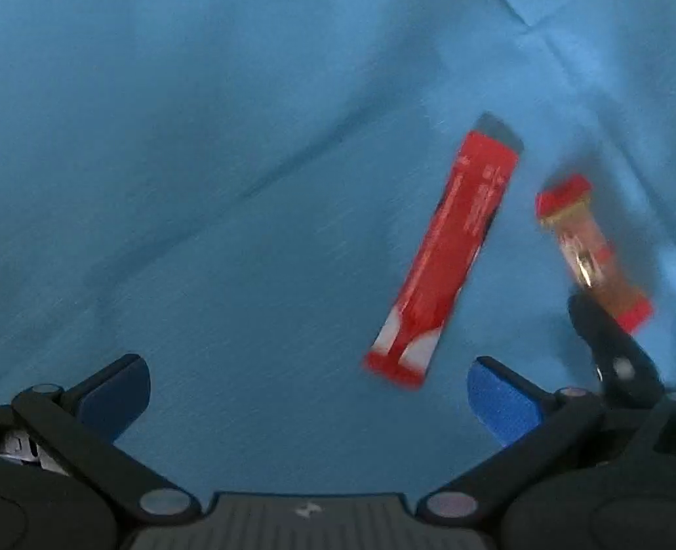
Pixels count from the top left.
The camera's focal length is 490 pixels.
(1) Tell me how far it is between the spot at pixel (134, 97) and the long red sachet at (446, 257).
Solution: about 15 cm
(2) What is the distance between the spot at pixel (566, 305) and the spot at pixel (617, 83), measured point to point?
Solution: about 11 cm
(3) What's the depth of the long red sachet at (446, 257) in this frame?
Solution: about 19 cm
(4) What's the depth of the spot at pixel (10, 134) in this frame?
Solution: about 19 cm
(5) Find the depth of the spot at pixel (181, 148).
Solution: about 19 cm
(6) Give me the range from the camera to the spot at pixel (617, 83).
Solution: about 19 cm
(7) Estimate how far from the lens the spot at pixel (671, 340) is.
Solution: about 19 cm
